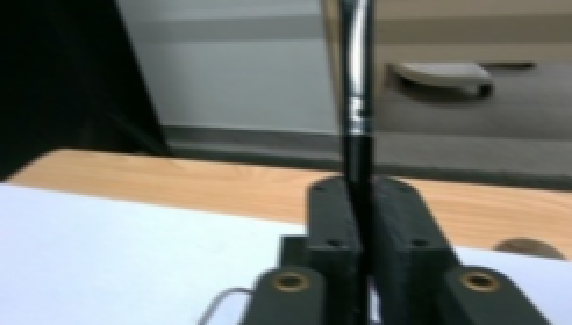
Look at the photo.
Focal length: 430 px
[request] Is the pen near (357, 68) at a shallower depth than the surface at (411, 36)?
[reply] Yes
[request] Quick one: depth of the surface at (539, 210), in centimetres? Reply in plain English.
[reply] In this image, the depth of the surface at (539, 210) is roughly 31.7 cm.
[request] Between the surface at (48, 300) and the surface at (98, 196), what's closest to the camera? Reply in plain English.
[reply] Weighing the surface at (48, 300) against the surface at (98, 196) for camera distance, the nearer is the surface at (48, 300).
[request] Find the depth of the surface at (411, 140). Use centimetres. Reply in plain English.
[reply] From the viewpoint of this photo, the surface at (411, 140) is 152.2 cm away.
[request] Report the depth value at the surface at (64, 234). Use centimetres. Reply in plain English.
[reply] The camera sees the surface at (64, 234) at a depth of 37.6 cm.
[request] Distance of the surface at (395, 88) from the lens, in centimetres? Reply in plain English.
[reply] The range from the camera to the surface at (395, 88) is 188.4 cm.
